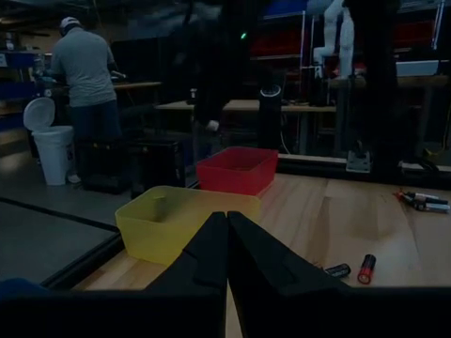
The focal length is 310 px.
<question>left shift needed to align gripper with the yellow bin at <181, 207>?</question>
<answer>Yep.</answer>
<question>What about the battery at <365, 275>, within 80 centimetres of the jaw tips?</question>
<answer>Yep.</answer>
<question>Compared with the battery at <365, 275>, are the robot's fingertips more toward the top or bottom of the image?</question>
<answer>Top.</answer>
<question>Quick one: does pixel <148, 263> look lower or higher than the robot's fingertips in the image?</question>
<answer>Lower.</answer>
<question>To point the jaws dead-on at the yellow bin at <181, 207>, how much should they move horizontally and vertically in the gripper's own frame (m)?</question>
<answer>0.040 to the left; 0.166 down</answer>
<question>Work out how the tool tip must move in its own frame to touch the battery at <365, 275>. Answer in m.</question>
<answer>0.188 to the right; 0.186 down; 0.203 forward</answer>
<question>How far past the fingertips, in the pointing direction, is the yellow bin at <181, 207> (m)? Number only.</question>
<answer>0.348</answer>
